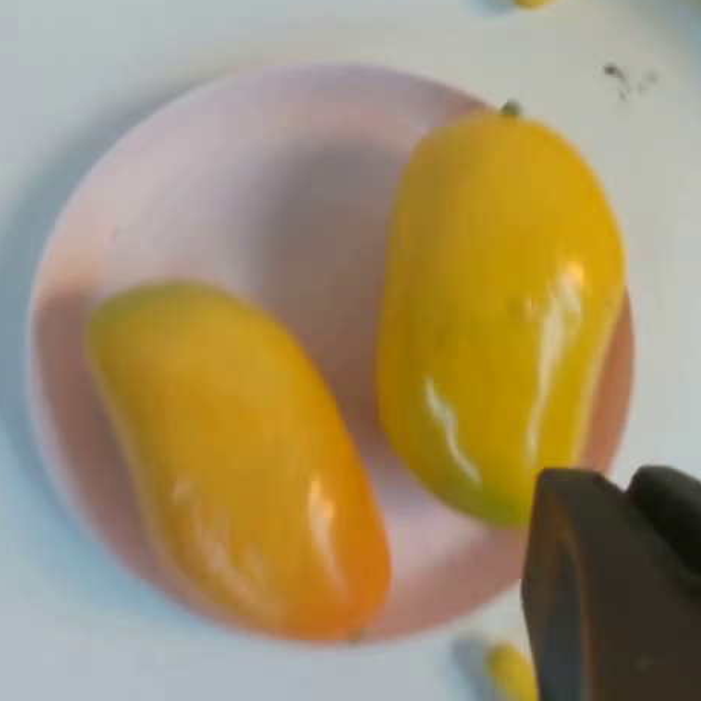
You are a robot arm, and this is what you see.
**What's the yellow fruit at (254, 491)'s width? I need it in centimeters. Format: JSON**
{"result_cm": 6.2}

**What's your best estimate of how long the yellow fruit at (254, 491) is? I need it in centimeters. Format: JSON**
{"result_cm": 10.7}

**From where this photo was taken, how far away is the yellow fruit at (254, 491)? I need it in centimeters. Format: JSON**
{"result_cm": 25.3}

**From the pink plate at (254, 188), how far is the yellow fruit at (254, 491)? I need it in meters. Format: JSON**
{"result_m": 0.113}

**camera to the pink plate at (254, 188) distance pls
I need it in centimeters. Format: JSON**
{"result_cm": 31.5}

